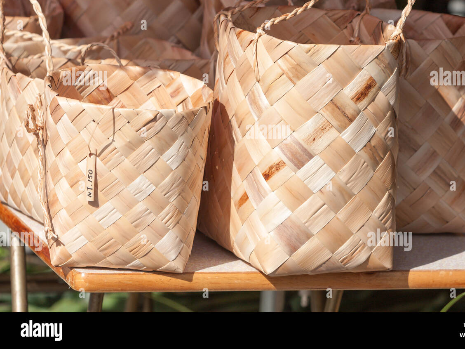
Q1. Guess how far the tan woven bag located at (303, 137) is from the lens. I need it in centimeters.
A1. 121.4 centimeters.

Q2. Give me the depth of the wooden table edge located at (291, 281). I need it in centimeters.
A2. 127.3 centimeters.

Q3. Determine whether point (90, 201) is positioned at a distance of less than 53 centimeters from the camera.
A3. No.

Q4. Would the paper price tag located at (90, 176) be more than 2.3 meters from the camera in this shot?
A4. No.

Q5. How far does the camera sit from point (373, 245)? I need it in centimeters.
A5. 125.3 centimeters.

